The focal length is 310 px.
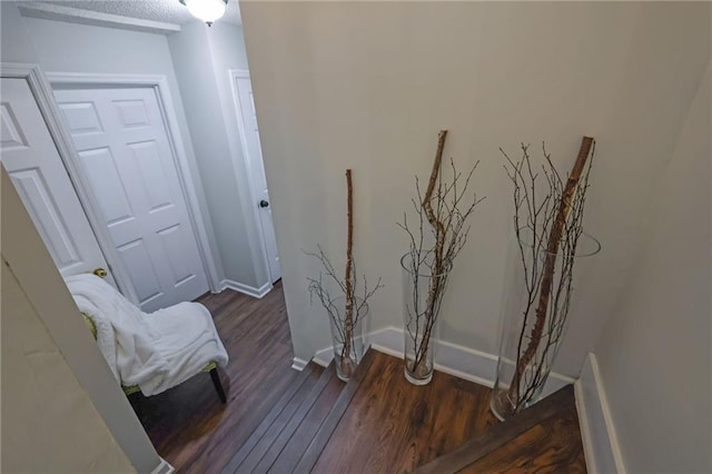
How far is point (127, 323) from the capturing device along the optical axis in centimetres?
170

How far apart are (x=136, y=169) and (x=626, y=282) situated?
319cm

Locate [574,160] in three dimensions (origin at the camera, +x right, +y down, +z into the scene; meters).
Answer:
(0.72, -0.25, 1.03)

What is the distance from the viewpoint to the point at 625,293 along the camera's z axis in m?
1.08

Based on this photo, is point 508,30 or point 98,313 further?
point 98,313

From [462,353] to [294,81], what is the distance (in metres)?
1.50

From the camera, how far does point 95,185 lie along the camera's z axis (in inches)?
91.5

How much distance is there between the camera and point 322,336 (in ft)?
6.81

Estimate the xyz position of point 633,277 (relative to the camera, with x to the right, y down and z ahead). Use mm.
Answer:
(931, 136, 1052)

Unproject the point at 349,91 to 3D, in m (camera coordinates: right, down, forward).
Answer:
(-0.02, -0.59, 1.28)

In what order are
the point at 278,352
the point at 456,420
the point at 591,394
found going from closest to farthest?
1. the point at 591,394
2. the point at 456,420
3. the point at 278,352

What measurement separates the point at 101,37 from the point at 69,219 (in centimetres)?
128

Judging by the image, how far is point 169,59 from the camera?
2.57 metres

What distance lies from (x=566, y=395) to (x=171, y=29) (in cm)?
333

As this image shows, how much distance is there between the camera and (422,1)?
1.05 m

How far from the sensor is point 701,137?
0.79 m

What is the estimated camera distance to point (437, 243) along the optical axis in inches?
52.0

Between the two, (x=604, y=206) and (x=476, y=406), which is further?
(x=476, y=406)

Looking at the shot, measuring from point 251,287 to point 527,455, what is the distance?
2806mm

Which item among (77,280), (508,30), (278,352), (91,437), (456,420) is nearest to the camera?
(91,437)

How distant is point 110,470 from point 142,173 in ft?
8.87

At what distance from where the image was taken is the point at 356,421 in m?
1.38

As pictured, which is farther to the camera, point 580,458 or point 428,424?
point 428,424
